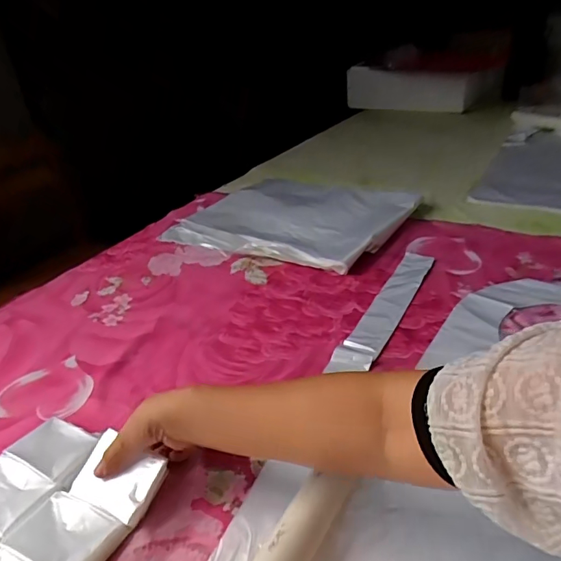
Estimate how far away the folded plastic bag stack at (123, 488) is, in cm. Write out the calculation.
Edges: (87, 459), (154, 496)
Physical size ≈ 7.6 cm
Size in the image = √((154 - 87)² + (496 - 459)²) = 77 px
Focal length ≈ 460 px
Distance from the camera = focal length · physical size / size in the image = 460 · 7.6 / 77 = 45.4 cm
